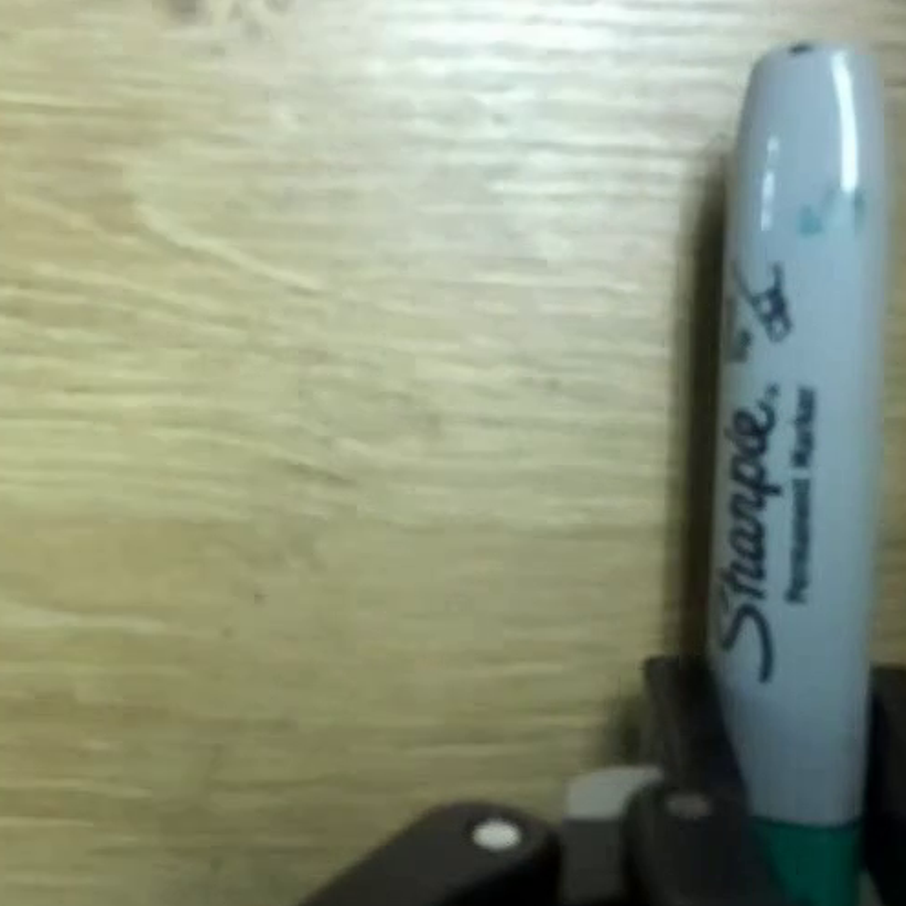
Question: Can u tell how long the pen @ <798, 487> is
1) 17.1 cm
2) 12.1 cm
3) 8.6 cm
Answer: 3) 8.6 cm

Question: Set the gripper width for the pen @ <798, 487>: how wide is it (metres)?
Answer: 0.018 m

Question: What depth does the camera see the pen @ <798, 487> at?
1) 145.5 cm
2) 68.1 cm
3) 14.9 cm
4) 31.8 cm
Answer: 3) 14.9 cm

